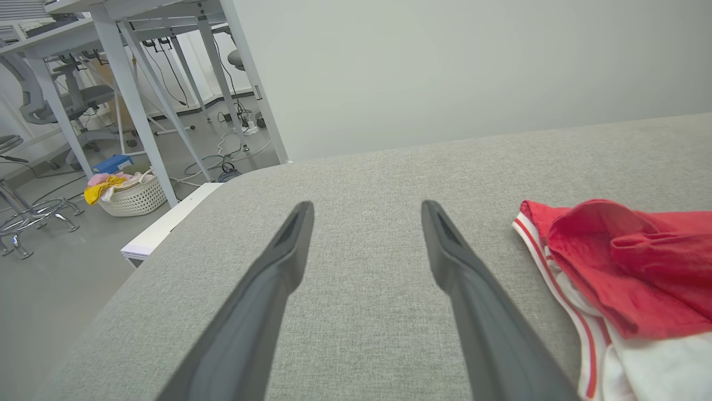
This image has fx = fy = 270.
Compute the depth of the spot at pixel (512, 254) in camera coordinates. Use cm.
22.7

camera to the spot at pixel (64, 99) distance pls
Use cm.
182.7

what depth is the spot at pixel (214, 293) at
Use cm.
26.4

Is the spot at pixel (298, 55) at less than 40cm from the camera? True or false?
false

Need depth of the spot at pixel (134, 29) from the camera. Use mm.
1108

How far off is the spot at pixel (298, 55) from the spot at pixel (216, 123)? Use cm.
210.0

